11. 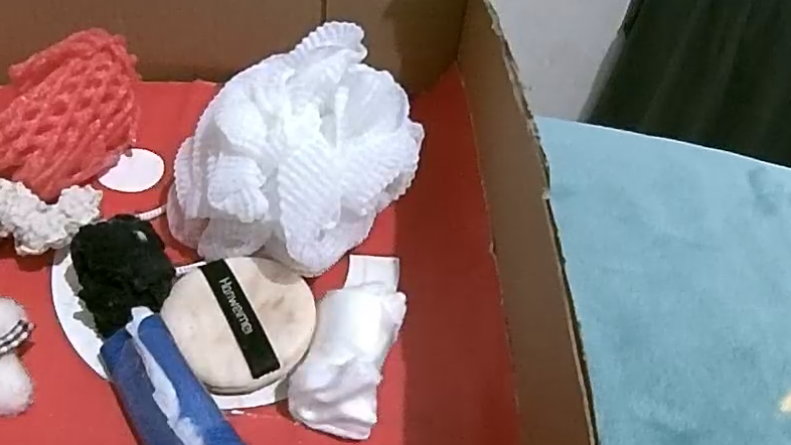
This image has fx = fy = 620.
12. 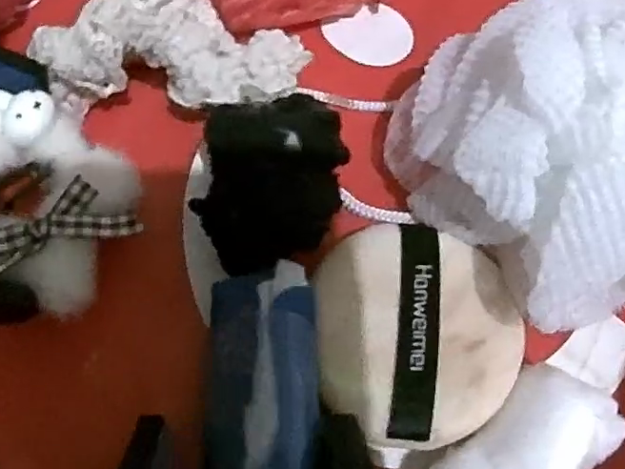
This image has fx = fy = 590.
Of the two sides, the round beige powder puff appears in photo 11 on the left.
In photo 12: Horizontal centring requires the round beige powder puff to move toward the left.
